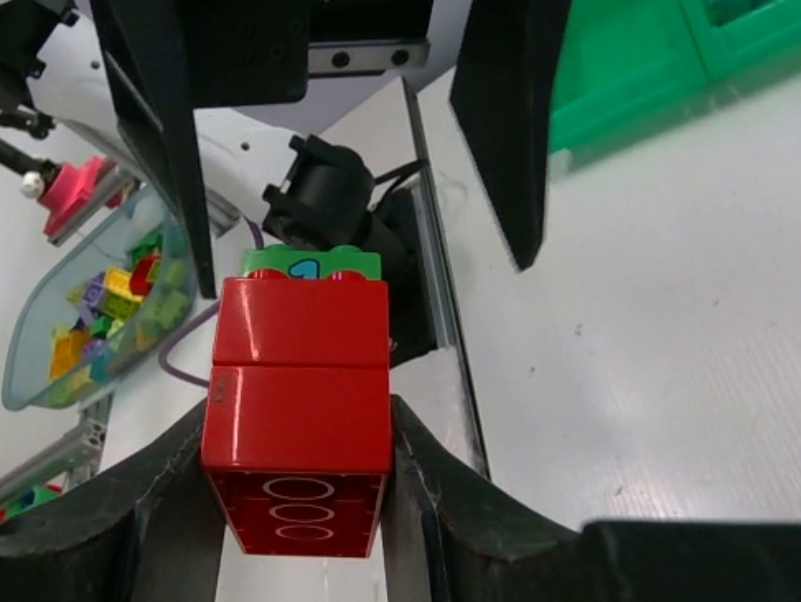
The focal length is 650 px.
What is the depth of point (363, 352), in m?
0.119
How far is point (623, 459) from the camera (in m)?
0.372
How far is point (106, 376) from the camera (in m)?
0.878
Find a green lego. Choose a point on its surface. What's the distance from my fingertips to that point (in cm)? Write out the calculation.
Where the fingertips would meet: pixel (306, 403), depth: about 14.9 cm
Green lego: pixel (307, 264), depth: about 14.5 cm
Forward = object depth - fingertip depth = 14.5 - 14.9 = -0.4 cm
Right of the fingertips: about 0.0 cm
Down from the fingertips: about -3.2 cm
Total distance = sqrt(forward^2 + right^2 + down^2) = sqrt((-0.4)^2 + 0.0^2 + (-3.2)^2) = 3.2 cm
